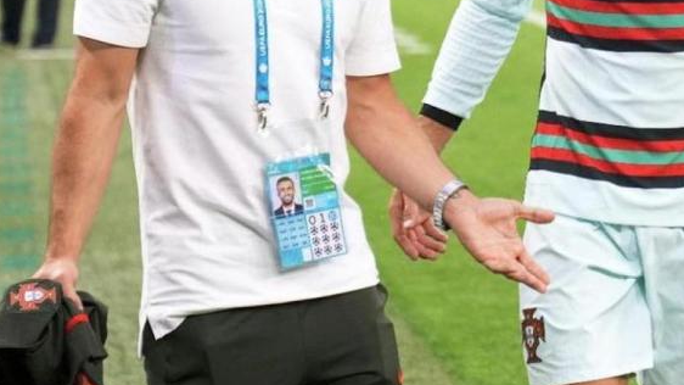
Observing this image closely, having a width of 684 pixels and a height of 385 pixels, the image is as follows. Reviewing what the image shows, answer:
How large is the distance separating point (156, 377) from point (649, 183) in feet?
3.40

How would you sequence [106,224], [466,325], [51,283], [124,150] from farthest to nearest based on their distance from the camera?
1. [124,150]
2. [106,224]
3. [466,325]
4. [51,283]

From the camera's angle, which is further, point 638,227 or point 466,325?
point 466,325

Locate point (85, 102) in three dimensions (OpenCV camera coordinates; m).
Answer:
(-0.44, -0.15, 3.76)

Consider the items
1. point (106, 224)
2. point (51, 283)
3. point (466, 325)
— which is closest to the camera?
point (51, 283)

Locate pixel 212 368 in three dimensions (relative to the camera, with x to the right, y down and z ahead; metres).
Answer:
(-0.23, 0.31, 3.81)

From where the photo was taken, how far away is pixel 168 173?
3.82m

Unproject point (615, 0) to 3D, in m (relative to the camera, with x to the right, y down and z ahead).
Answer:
(0.53, -0.37, 4.17)

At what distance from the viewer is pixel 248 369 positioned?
12.5ft

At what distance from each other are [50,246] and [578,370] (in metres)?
1.07

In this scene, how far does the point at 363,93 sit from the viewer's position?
4072 millimetres

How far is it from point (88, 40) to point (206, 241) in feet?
1.33

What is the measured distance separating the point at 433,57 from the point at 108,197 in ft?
16.5

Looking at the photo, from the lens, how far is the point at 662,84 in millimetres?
4180

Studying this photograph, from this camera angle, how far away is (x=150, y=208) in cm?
388

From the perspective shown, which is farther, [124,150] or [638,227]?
[124,150]

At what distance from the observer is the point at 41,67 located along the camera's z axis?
15.0 metres

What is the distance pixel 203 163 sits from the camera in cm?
381

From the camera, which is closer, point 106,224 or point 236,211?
point 236,211

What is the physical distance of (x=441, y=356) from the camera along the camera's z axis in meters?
7.36

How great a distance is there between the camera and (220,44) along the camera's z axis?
3.77 m

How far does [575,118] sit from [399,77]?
10.0 metres

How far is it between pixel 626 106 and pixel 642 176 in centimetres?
14
